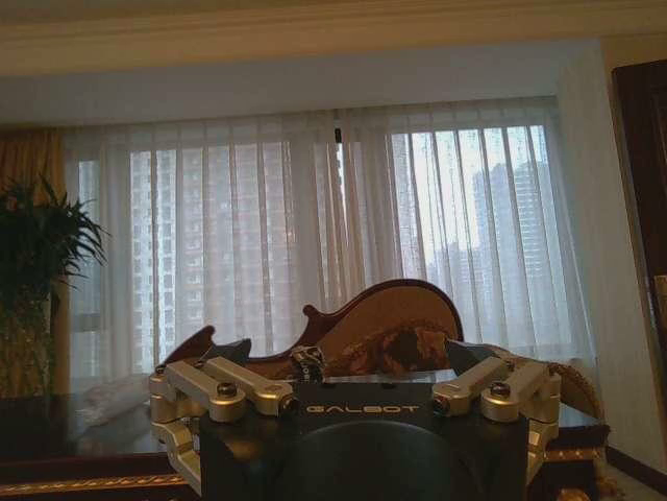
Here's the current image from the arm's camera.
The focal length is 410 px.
| point (43, 450) vs point (422, 170) nearer | point (43, 450) |
| 3D dist point (161, 292) to point (588, 253) | 9 ft |
| 3D dist point (236, 296) to point (194, 340) | 2 ft |
| point (589, 149) depth estimate | 7 ft |
| camera depth of point (161, 292) | 9 ft |
| Euclidean point (422, 170)–point (589, 149) | 3 ft |
